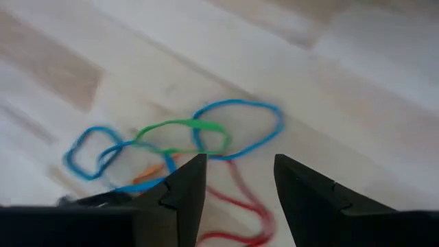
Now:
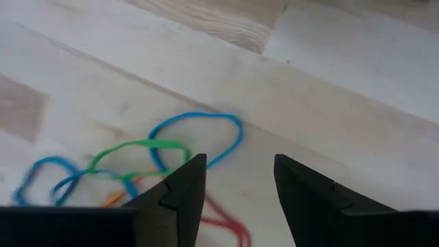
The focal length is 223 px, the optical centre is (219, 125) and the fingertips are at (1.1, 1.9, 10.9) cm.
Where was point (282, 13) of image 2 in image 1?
[338, 14]
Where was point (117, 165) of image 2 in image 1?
[160, 140]
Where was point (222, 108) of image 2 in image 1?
[265, 99]
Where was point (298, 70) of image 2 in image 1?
[344, 69]
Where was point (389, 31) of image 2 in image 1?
out of view
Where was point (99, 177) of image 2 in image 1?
[141, 149]
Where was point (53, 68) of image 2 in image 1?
[112, 45]
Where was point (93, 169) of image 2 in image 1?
[136, 142]
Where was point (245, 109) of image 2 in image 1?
[287, 102]
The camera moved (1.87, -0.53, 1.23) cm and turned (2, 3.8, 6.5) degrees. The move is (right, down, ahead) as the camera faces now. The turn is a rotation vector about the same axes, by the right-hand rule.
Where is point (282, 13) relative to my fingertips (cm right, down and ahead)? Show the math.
In image 1: (338, 14)
Lens distortion: small
Without the rotation = (338, 14) rotated by (-2, -3.8, -6.5) degrees = (306, 15)
Disparity in x = 306 - 282 = 24 px
Pixels from centre = 306 - 219 = 87 px
Depth = (focal length · move right - pixels from centre · move ahead) / disparity = (223 · 1.87 - 87 · 1.23) / 24 = (417.01 - 107.01) / 24 = 310 / 24 = 12.9 cm
Right of the camera = (x - centre x) · depth / focal length = (282 - 219) · 12.9 / 223 = 3.6 cm
Down from the camera = (y - centre y) · depth / focal length = (13 - 125) · 12.9 / 223 = -6.5 cm
From the fingertips = (right, down, depth) - fingertips = (3.6, -6.5, 12.9) - (1.1, 1.9, 10.9) = (2.5, -8.4, 2.0) cm
Is that point where the fingertips would close? no
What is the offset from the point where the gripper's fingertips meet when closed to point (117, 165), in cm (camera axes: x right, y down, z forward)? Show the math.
In image 1: (160, 140)
Lens distortion: small
Without the rotation = (160, 140) rotated by (-2, -3.8, -6.5) degrees = (146, 156)
Disparity in x = 146 - 117 = 29 px
Pixels from centre = 146 - 219 = -73 px
Depth = (focal length · move right - pixels from centre · move ahead) / disparity = (223 · 1.87 - (-73) · 1.23) / 29 = (417.01 - (-89.79)) / 29 = 506.8 / 29 = 17.5 cm
Right of the camera = (x - centre x) · depth / focal length = (117 - 219) · 17.5 / 223 = -8.0 cm
Down from the camera = (y - centre y) · depth / focal length = (165 - 125) · 17.5 / 223 = 3.1 cm
From the fingertips = (right, down, depth) - fingertips = (-8.0, 3.1, 17.5) - (1.1, 1.9, 10.9) = (-9.1, 1.2, 6.6) cm
Is that point where the fingertips would close? no
